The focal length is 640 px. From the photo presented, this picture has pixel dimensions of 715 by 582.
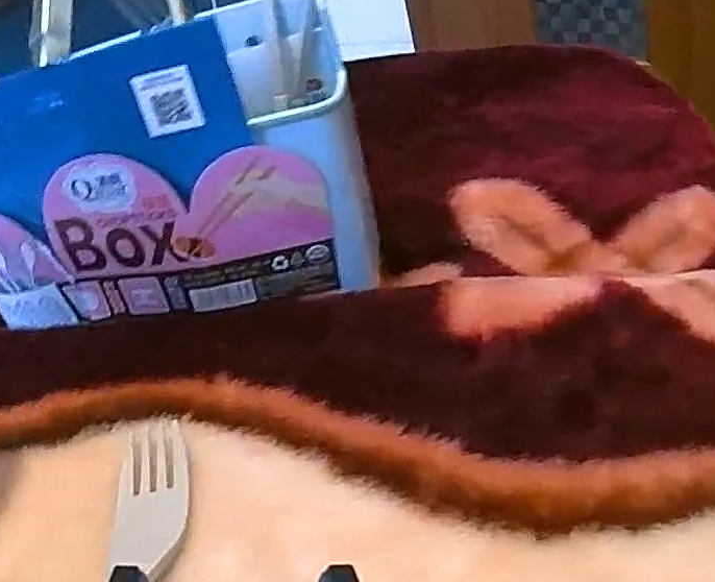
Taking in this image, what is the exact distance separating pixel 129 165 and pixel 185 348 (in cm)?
7.4

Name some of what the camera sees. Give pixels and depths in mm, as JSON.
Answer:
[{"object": "box", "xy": [159, 198], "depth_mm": 226}, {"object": "fork", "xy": [153, 506], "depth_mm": 177}]

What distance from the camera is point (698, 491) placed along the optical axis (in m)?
0.158

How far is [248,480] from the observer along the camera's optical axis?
18.3 cm

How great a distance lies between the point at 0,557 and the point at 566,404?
18.9cm

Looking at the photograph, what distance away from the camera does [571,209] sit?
29.2 cm

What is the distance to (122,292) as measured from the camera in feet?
0.838

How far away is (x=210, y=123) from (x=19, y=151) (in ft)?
0.254

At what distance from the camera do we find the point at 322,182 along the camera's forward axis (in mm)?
235

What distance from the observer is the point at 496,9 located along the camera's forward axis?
1.332m

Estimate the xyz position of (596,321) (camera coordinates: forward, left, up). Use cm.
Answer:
(22.0, -8.6, -0.8)

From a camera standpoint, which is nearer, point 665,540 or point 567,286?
point 665,540

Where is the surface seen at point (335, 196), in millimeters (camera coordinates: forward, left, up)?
(240, 8, 36)

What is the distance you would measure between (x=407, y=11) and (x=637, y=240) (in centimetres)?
129.3

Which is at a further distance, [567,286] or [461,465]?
[567,286]

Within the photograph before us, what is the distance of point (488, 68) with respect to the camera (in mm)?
459

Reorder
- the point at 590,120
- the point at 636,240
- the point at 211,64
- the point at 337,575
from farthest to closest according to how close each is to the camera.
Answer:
the point at 590,120 > the point at 636,240 > the point at 211,64 > the point at 337,575

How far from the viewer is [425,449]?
18.5cm
